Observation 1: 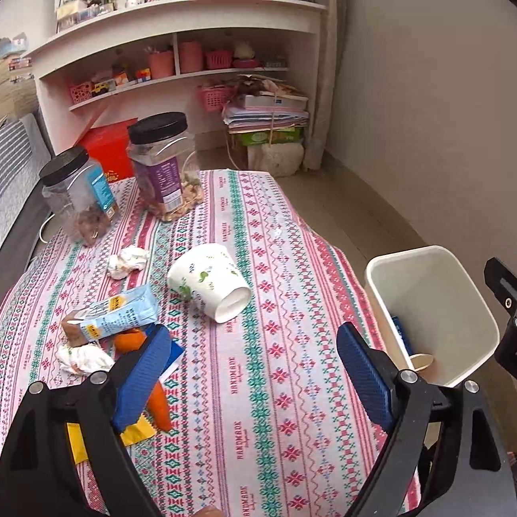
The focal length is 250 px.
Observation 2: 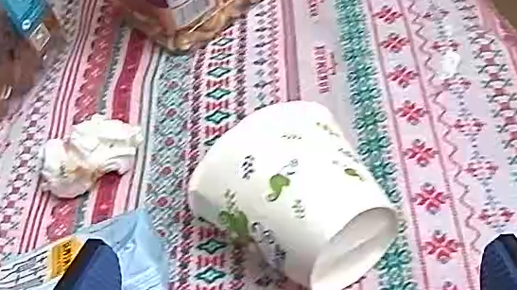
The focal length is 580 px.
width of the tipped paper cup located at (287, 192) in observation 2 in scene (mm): 97
